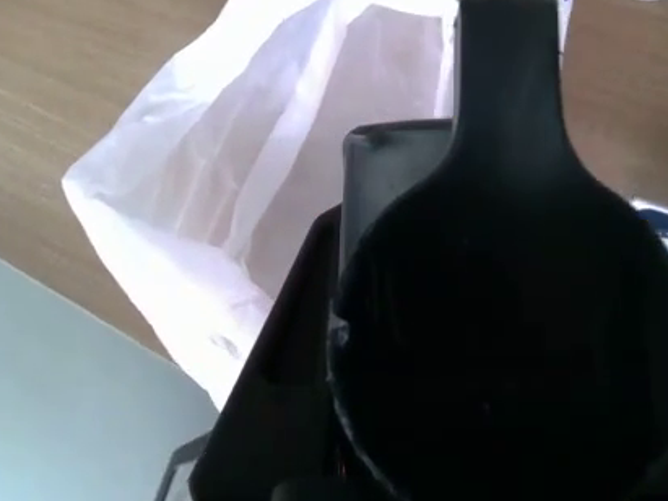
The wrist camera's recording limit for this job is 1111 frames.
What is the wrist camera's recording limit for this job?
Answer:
The recording limit for this job is 1111 frames.
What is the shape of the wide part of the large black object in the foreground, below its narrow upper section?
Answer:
The wide part is broadly rounded.
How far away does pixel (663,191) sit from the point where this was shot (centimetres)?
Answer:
30.3 centimeters, roughly.
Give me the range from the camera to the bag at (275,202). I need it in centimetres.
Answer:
Depth: 38.0 centimeters.
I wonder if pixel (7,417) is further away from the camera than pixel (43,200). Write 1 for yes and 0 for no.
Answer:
1
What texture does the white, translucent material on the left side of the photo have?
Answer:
The material has a creased and wrinkled texture.
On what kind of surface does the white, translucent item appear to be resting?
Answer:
A brown, wood-like surface
